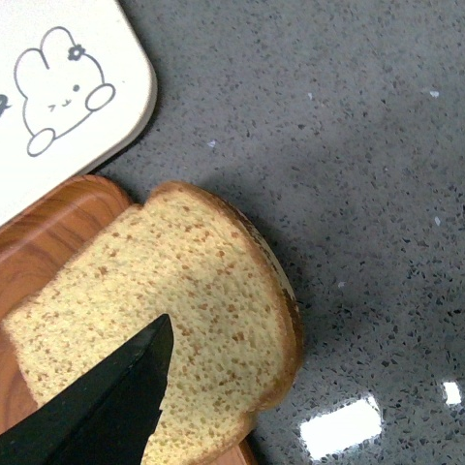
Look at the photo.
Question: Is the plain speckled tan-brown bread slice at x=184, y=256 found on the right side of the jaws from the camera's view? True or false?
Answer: false

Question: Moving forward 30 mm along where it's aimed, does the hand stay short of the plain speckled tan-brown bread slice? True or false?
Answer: true

